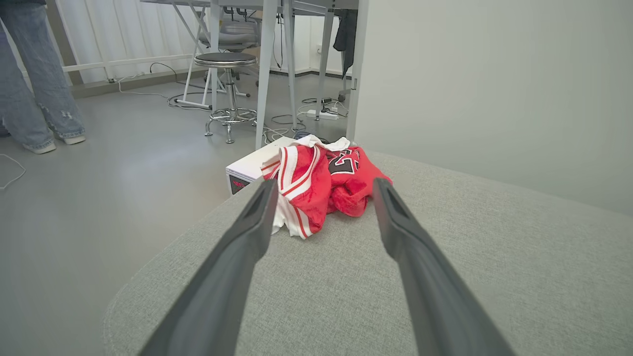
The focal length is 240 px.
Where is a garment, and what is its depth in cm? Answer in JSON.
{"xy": [321, 186], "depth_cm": 32.6}
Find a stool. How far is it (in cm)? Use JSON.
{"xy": [226, 57], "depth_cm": 127.0}
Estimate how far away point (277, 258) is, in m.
0.280
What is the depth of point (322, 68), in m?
1.577
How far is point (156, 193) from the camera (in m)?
0.995
